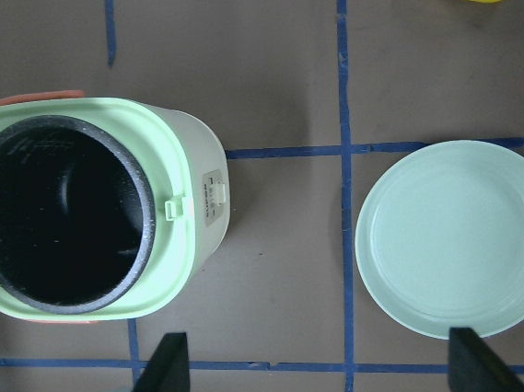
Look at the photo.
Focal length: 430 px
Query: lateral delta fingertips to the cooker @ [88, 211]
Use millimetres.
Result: 202 millimeters to the left
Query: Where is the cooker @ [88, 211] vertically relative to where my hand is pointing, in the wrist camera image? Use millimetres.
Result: 9 millimeters up
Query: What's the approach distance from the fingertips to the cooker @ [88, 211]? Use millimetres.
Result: 255 millimeters
